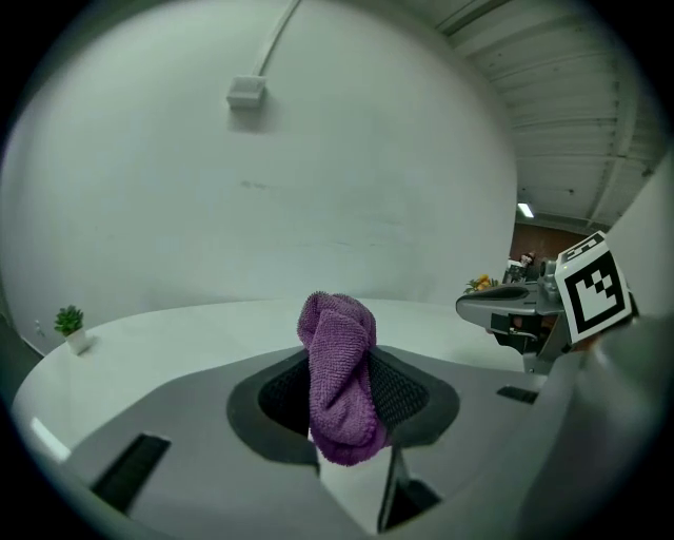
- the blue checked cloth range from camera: not in view
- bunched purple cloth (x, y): (339, 380)
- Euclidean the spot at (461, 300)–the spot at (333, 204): 385 mm
